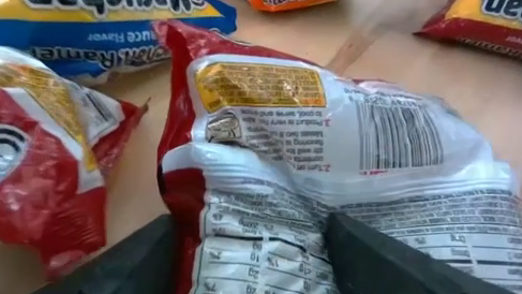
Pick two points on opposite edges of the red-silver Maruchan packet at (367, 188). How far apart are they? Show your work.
Physical size: about 10.4 cm
Endpoints: (160, 190), (517, 187)
Size in pixels = sqrt((517 - 160)^2 + (190 - 187)^2) = 357 px
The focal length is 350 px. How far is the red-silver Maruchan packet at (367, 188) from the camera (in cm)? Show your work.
Depth = focal length * physical size / size in pixels = 350 * 10.4 / 357 = 10.2 cm
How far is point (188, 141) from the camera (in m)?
0.093
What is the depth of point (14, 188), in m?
0.073
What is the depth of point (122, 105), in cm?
15.1
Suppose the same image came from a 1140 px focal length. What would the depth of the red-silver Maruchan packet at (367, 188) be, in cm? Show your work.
Depth = focal length * physical size / size in pixels = 1140 * 10.4 / 357 = 33.2 cm
